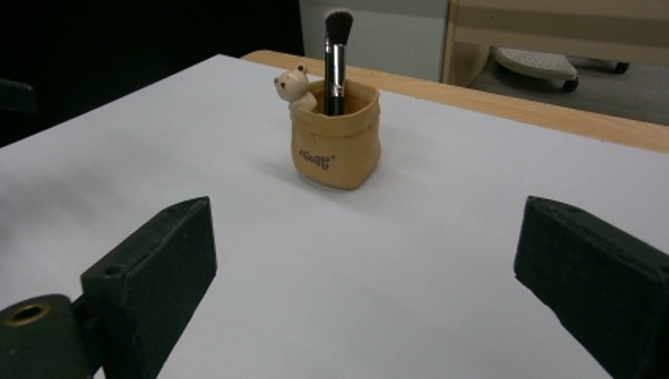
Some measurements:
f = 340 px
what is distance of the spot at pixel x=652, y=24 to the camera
Looks like 104.1 cm.
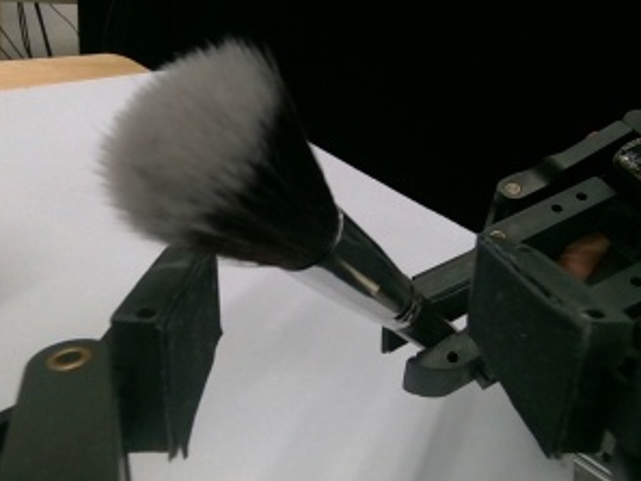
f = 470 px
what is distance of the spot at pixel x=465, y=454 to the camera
Looks like 25.5 cm.
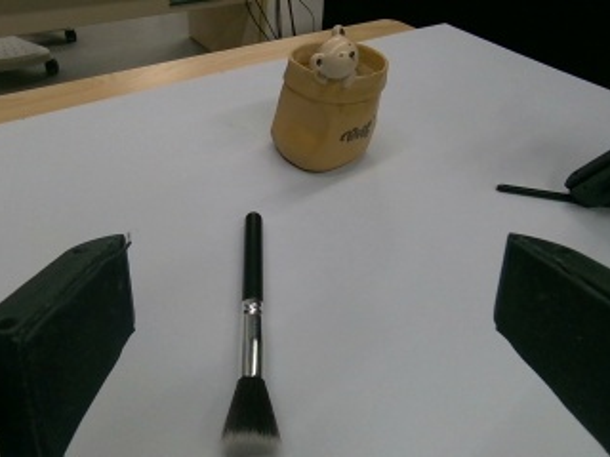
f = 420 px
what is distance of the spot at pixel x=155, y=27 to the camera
Looks like 206.6 cm.
